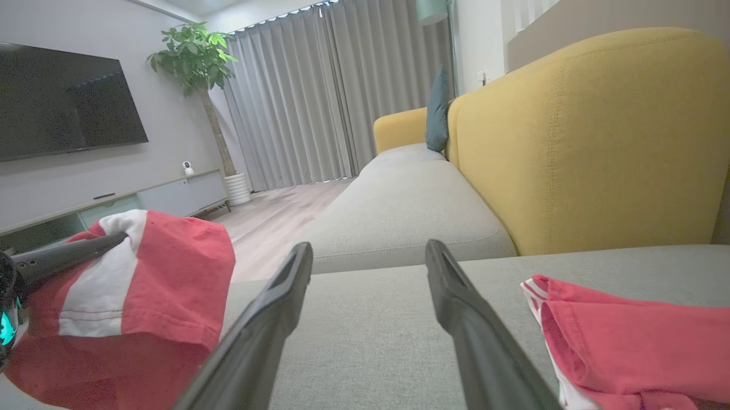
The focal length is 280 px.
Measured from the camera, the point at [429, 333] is 11.3 inches away.
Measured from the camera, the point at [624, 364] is 7.0 inches away.
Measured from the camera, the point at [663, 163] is 16.7 inches away.
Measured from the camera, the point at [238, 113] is 151.4 inches away.
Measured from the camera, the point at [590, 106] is 16.7 inches away.
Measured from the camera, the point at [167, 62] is 110.3 inches away.
